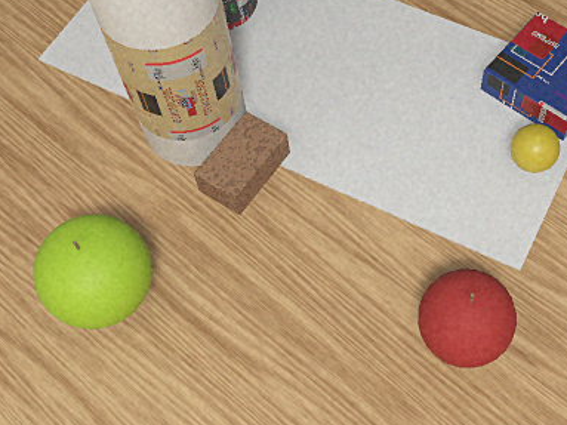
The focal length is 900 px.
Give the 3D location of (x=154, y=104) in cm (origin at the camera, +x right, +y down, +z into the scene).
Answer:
(-9.6, -8.1, 67.7)

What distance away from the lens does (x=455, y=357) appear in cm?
61.5

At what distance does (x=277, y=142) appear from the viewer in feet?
2.361

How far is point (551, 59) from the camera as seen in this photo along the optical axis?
2.413 feet

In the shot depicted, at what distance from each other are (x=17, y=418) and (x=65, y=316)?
8.7cm

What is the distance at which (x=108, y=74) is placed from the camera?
805 millimetres

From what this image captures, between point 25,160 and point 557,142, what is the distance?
0.439 meters

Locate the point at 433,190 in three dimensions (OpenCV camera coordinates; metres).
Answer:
(0.121, -0.018, 0.721)

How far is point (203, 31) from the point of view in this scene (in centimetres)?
62.2

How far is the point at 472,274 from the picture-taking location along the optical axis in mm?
623

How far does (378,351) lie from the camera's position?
0.665 metres

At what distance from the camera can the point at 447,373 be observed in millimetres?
652

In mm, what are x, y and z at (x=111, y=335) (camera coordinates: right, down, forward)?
(-128, 92, 691)

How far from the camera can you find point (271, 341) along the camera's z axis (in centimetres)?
67.7
